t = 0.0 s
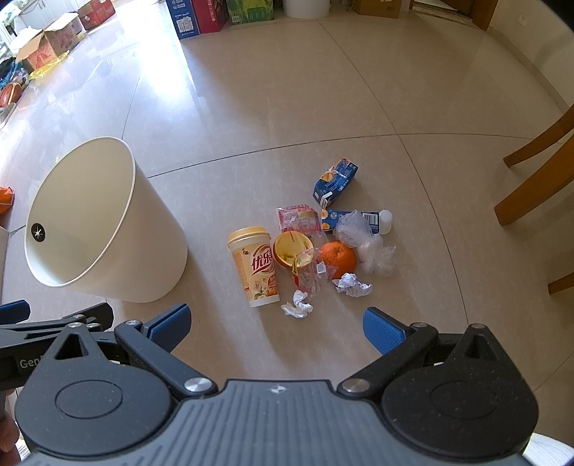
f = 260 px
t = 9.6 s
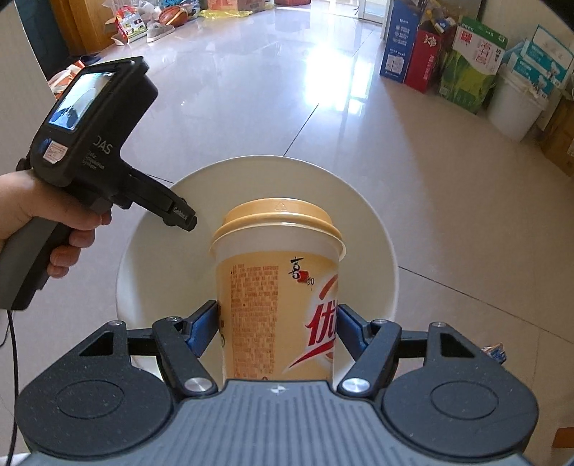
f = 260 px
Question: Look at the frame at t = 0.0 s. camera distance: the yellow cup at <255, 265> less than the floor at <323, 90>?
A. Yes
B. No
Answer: A

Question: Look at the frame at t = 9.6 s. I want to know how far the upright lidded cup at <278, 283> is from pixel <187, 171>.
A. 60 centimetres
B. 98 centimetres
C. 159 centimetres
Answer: A

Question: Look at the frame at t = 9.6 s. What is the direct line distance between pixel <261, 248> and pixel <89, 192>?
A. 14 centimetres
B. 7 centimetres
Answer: A

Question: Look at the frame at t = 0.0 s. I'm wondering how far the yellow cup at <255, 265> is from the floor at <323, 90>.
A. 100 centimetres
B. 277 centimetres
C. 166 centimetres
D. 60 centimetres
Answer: D

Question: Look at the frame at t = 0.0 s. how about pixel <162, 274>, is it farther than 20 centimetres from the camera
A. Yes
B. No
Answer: A

